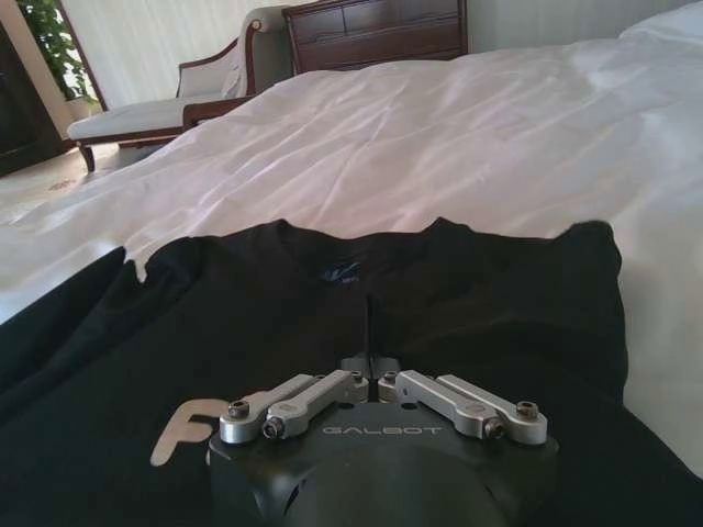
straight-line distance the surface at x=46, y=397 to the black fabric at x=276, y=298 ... 6.9 in
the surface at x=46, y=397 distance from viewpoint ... 11.8 in
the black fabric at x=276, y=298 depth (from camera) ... 14.1 in
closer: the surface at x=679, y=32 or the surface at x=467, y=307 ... The surface at x=467, y=307
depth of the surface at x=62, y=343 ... 13.1 in
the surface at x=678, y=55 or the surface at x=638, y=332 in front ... The surface at x=638, y=332
